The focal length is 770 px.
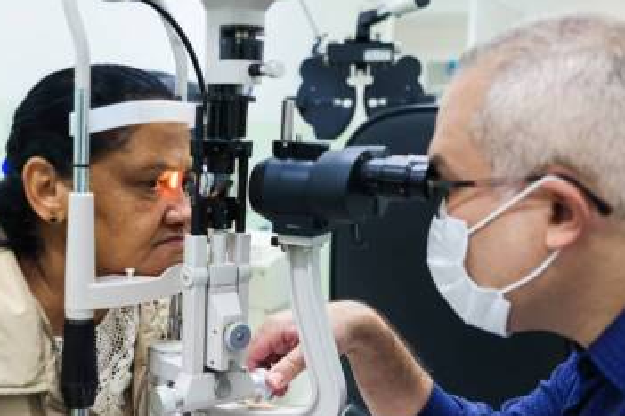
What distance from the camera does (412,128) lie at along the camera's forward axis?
1.64 metres

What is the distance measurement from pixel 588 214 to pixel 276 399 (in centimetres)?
56

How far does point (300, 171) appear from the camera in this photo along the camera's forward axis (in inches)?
37.3

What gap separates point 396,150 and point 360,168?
73 cm

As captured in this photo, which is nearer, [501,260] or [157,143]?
[501,260]

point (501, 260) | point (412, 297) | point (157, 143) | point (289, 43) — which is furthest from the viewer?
point (289, 43)

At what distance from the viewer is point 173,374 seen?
3.49ft

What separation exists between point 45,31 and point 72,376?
3.93 feet

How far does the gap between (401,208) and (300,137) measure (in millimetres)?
746

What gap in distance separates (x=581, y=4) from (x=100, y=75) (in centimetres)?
457

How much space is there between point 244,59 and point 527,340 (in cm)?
98

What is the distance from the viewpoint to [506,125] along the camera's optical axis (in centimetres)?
86

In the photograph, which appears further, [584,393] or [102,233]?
[102,233]

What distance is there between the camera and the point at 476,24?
431 centimetres

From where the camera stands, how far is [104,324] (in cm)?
122

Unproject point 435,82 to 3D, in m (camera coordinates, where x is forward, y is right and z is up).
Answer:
(5.40, 0.83, 0.85)

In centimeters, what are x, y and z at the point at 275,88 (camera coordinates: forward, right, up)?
(368, -18, 56)

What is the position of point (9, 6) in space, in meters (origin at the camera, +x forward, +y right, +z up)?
(1.78, -0.70, 0.47)

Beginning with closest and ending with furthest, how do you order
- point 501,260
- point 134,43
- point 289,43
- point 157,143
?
point 501,260, point 157,143, point 134,43, point 289,43

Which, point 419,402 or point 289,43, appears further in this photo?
point 289,43

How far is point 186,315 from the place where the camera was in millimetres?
999

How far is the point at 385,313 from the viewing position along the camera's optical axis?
1.81m

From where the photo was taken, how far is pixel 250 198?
0.98 m
